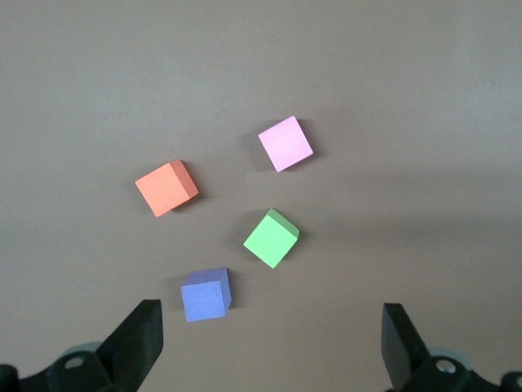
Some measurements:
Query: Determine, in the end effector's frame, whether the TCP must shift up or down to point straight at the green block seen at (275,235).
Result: down
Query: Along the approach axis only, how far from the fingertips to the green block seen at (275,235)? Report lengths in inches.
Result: 16 inches
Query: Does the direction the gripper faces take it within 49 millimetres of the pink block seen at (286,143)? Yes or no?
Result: no
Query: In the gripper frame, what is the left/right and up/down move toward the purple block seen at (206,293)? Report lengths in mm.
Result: 129 millimetres left and 147 millimetres down
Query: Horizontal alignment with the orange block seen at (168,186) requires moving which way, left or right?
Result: left
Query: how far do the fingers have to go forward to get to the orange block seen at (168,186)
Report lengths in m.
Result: 0.40 metres
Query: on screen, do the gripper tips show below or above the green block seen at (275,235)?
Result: below
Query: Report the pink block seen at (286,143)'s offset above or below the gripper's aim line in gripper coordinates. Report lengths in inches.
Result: 3 inches up
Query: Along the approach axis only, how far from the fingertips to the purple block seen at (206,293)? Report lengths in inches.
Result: 16 inches
